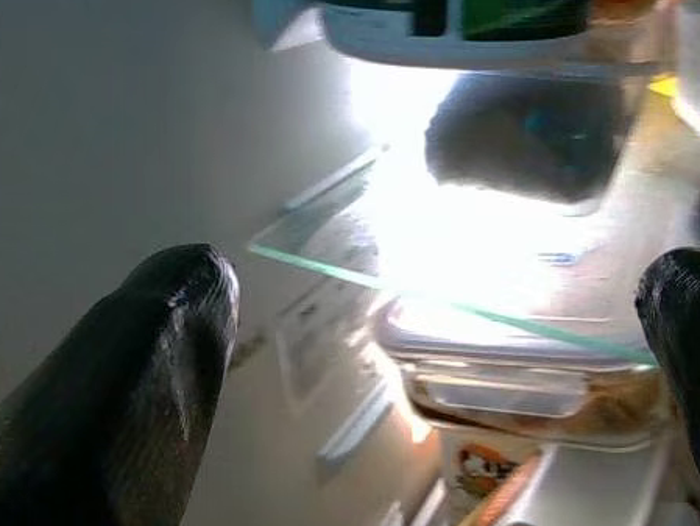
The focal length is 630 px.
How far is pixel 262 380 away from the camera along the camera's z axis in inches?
10.57

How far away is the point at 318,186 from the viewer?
260mm

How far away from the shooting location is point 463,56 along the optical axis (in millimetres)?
177

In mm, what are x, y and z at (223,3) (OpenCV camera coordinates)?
(-40, -82, 199)

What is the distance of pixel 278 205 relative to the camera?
24.7cm

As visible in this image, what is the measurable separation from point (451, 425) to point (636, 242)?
0.121m

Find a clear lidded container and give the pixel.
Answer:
(526, 397)

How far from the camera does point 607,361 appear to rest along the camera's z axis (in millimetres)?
239

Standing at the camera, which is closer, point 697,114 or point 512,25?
point 512,25

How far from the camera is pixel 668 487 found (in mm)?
246

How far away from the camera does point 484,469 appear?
1.206 ft

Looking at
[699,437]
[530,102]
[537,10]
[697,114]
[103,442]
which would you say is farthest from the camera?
[697,114]

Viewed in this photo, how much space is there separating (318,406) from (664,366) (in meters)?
0.226

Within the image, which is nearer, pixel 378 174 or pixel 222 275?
pixel 222 275

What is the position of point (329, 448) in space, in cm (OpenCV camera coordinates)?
(-1.0, 9.2, 32.1)

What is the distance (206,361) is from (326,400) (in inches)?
8.93

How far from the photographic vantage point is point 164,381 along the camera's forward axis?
73mm

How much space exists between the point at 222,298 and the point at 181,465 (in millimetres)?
24
